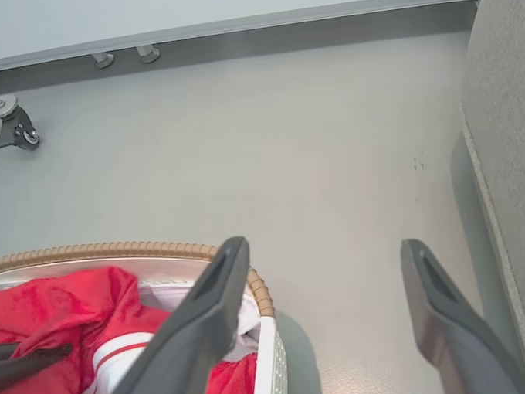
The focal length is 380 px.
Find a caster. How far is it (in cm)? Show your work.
Position in the image: (19, 130)
Edges: (18, 147), (20, 108)
Span in pixels = √((20 − 18)² + (147 − 108)²) = 39 px
Real span ≈ 6.1 cm
Distance from the camera = focal length × real span / span in pixels = 380 × 6.1 / 39 = 59.4 cm
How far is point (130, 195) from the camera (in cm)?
52.3
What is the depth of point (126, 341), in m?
0.276
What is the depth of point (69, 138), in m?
0.605
